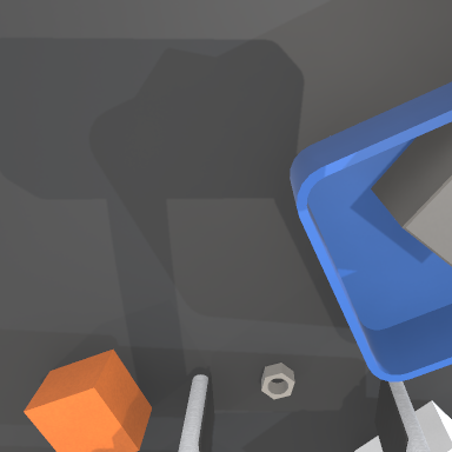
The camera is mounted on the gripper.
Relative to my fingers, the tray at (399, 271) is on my right.
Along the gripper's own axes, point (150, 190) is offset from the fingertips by 4.0cm left, 7.1cm up and 0.7cm forward.
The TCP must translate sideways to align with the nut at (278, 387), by 0.6cm left.
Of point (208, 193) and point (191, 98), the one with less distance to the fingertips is point (208, 193).
